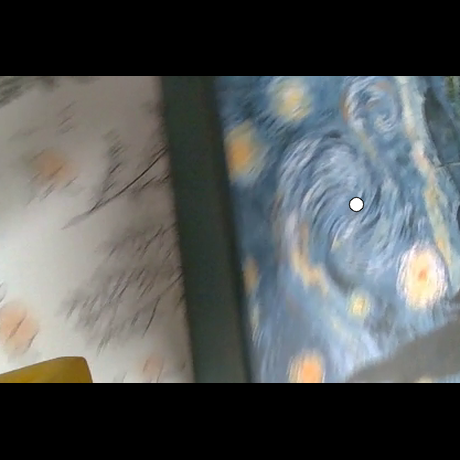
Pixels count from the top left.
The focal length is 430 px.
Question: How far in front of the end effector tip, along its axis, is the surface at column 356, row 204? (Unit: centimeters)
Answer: 6.1 centimetres

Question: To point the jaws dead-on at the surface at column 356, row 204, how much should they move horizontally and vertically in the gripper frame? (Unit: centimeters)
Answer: 2.6 centimetres right and 1.3 centimetres up

